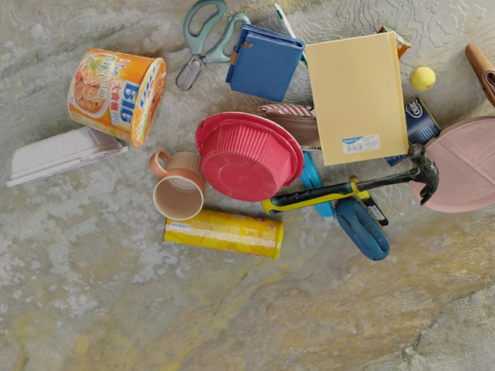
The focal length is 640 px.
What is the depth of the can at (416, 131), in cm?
109.4
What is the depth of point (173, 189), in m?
1.058
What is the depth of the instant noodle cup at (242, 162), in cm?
107.1
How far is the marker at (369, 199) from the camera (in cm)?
118.2
